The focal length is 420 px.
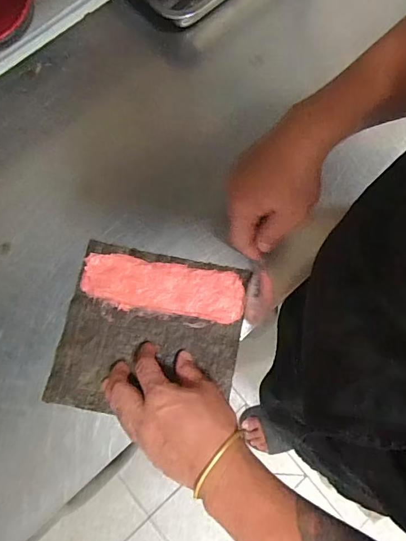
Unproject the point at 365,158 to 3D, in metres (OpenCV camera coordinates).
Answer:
(0.205, -0.141, 0.505)

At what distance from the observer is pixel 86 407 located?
0.484 metres

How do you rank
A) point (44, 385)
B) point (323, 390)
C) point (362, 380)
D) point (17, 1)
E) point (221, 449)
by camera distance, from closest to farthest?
point (362, 380)
point (323, 390)
point (221, 449)
point (44, 385)
point (17, 1)

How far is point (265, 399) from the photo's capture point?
0.741 metres

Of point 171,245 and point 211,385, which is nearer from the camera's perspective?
point 211,385

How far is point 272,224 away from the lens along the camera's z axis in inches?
15.43

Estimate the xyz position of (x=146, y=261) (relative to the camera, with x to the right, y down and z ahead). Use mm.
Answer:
(-65, -12, 496)

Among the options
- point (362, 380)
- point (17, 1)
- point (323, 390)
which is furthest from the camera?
point (17, 1)

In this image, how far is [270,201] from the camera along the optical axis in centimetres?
37.4

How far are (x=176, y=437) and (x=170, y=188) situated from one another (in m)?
0.294

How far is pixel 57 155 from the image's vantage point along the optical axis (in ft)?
1.808

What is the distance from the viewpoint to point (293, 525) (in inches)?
13.29

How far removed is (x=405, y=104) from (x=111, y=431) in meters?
0.441

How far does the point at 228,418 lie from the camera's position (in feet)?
1.304

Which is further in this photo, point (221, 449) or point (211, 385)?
point (211, 385)

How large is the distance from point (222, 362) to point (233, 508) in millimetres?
147

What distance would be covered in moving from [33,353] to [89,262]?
0.392 feet

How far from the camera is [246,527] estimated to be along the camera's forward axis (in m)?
0.350

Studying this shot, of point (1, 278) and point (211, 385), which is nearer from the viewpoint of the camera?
point (211, 385)

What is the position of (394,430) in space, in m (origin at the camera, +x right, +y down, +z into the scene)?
(0.104, 0.086, 0.232)

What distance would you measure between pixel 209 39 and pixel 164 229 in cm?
30.1

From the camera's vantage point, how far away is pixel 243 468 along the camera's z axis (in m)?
0.370

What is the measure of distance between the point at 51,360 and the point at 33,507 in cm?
14.4
